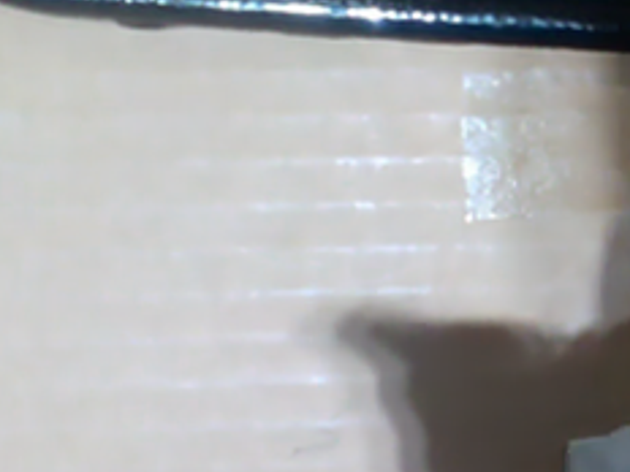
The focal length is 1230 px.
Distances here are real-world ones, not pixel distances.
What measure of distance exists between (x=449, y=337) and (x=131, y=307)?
57 millimetres

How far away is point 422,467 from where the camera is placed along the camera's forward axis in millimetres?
226

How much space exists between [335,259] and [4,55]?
6.8 centimetres

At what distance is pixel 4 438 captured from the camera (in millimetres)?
237

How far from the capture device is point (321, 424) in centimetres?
22.8

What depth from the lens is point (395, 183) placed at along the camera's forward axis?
22.1cm

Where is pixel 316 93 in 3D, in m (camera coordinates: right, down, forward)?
(0.000, -0.025, 0.221)

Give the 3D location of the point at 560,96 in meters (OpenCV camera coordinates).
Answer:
(0.043, -0.025, 0.215)

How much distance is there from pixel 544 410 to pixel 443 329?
0.078ft

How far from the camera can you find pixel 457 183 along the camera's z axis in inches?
8.64

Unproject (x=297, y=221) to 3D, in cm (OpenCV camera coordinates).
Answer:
(-0.3, -0.3, 22.5)

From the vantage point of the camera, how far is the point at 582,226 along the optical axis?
0.217 metres

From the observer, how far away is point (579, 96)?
0.214 metres

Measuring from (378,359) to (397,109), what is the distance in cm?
4.5

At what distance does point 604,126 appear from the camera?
0.214 m

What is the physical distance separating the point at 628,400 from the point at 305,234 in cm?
6.6

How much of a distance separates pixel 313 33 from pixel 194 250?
0.046m

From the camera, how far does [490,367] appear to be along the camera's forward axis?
22.3 centimetres
